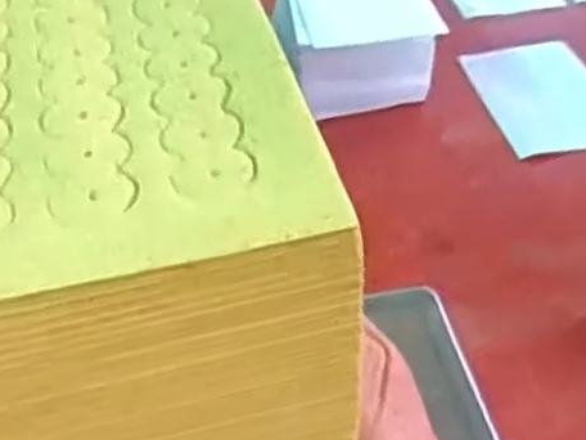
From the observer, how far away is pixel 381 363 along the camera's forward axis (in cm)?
32.1

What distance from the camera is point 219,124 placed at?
0.251m

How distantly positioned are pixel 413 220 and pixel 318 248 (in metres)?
0.454

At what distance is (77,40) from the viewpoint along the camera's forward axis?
0.946ft

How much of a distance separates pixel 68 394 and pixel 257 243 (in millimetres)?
64

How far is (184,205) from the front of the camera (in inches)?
8.96

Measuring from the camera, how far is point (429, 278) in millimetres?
625

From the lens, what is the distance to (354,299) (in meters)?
0.232

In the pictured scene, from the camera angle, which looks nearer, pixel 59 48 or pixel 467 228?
pixel 59 48

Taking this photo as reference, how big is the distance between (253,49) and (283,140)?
4.5cm

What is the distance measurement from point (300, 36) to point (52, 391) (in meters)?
0.531

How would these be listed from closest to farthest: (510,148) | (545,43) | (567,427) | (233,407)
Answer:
(233,407)
(567,427)
(510,148)
(545,43)

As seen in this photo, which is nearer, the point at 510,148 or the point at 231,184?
the point at 231,184

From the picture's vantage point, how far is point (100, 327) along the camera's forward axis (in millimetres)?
219

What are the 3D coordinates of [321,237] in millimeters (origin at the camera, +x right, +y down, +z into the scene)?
(7, 4, 218)

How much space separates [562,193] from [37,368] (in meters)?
0.542

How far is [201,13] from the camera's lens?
0.965ft

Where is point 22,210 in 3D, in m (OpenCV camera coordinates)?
(-0.068, -0.002, 0.230)

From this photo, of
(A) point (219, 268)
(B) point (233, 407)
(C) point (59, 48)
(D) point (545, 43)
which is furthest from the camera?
(D) point (545, 43)

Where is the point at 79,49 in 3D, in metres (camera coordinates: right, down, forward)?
(-0.067, -0.053, 0.284)

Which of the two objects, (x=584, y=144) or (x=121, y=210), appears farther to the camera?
(x=584, y=144)

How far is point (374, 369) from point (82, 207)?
0.133 meters

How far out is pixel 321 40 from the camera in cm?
71.4
